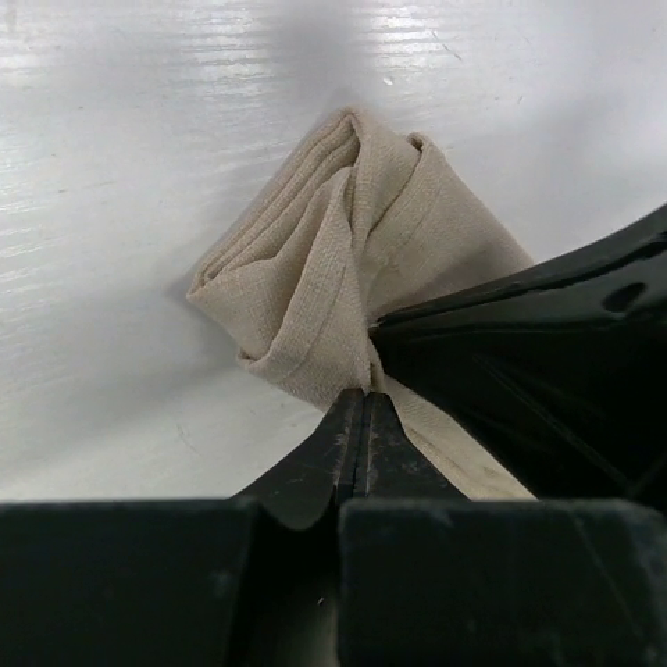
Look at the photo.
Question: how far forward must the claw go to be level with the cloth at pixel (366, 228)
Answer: 0.036 m

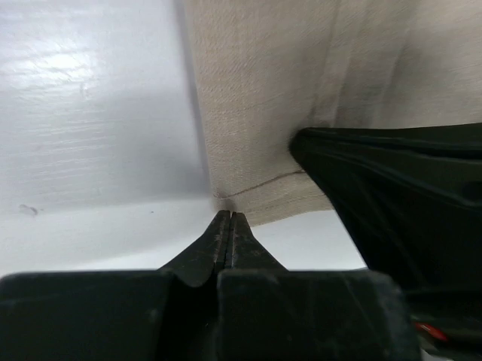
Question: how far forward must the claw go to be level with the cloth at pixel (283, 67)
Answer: 0.026 m

